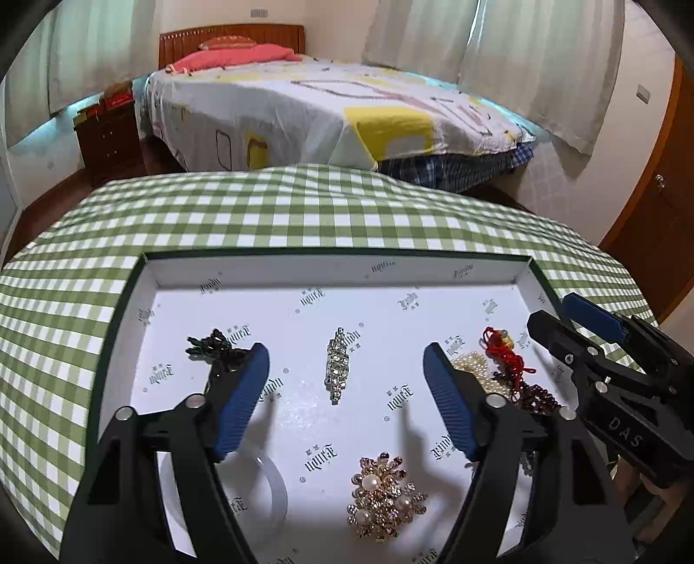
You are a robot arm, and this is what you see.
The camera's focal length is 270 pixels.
Which is nearer to the camera, would you say: the spot at pixel column 390, row 148 or the spot at pixel column 123, row 318? the spot at pixel column 123, row 318
Give me the range from the camera to the spot at pixel column 174, row 140. Roughly is fine. 899 mm
What's the depth of the spot at pixel column 508, row 222 in this frame? Roughly is fine. 347 mm
What distance separates the spot at pixel column 395, row 296 from the camera? Roughly is fine. 199 mm
